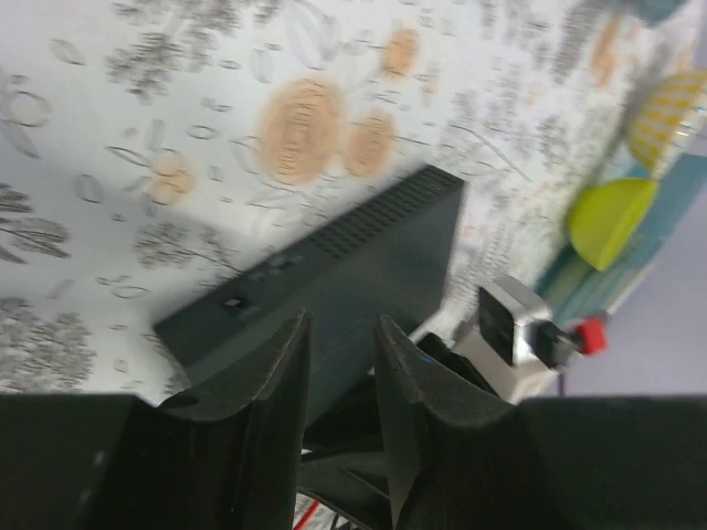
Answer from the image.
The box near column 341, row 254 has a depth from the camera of 17.9 cm.
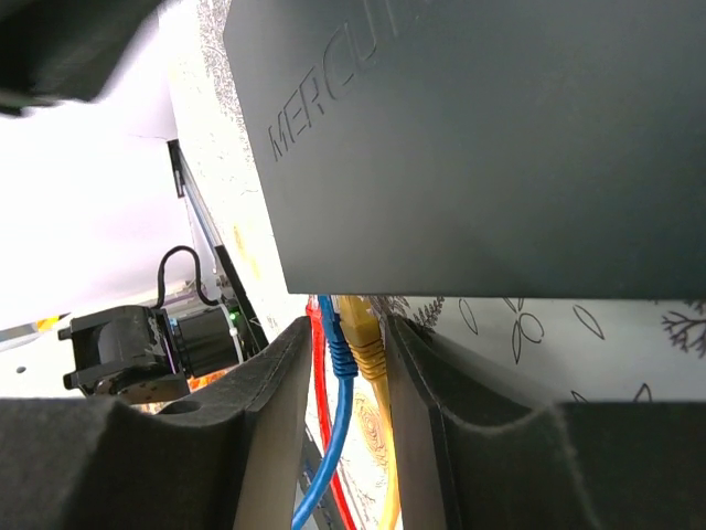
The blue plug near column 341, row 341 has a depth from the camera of 16.1 cm.
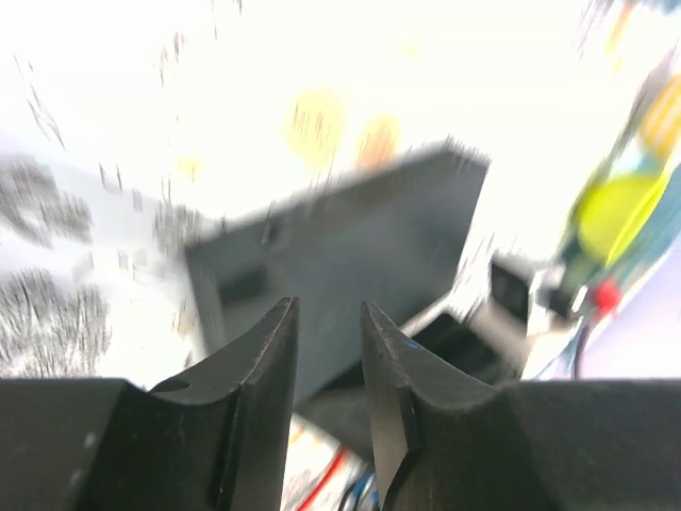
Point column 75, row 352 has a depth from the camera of 14.0 cm.
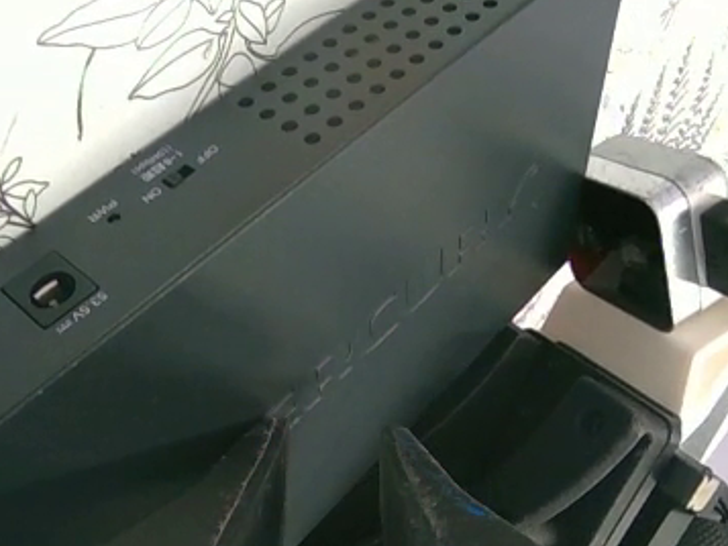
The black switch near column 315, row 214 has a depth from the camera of 12.9 cm.
